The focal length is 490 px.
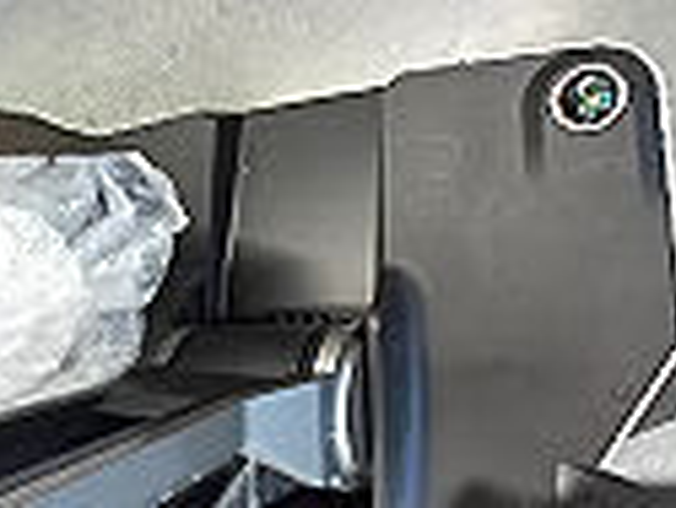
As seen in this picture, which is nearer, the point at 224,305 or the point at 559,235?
the point at 559,235

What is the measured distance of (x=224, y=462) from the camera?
10.24 inches

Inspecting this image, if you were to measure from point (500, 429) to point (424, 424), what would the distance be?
5.7 centimetres

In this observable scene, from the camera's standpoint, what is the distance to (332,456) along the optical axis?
34.2cm

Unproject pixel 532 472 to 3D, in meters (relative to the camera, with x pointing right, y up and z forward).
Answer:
(0.145, -0.163, 0.363)

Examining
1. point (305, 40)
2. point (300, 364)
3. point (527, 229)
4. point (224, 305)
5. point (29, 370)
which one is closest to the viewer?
point (29, 370)

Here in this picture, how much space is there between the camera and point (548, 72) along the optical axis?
0.399 m

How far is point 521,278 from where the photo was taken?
1.277 feet

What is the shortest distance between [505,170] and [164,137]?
0.377 metres

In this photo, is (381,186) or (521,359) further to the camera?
(381,186)

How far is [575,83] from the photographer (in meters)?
0.383

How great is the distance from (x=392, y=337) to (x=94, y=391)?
21.6 centimetres

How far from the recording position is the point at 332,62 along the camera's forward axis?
2.507 feet

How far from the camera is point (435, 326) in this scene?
0.402m

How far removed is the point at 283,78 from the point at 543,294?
576 mm

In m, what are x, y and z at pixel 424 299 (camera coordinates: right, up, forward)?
(0.072, -0.039, 0.409)

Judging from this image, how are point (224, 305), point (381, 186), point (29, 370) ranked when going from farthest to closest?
point (224, 305), point (381, 186), point (29, 370)

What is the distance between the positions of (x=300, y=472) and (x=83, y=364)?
0.168 meters

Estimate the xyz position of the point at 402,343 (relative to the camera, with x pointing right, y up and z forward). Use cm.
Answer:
(5.2, -7.2, 39.5)

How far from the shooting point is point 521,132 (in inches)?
15.88

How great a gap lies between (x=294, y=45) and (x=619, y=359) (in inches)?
25.88

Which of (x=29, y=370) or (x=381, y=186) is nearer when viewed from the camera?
(x=29, y=370)

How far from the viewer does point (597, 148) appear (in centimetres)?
38.1
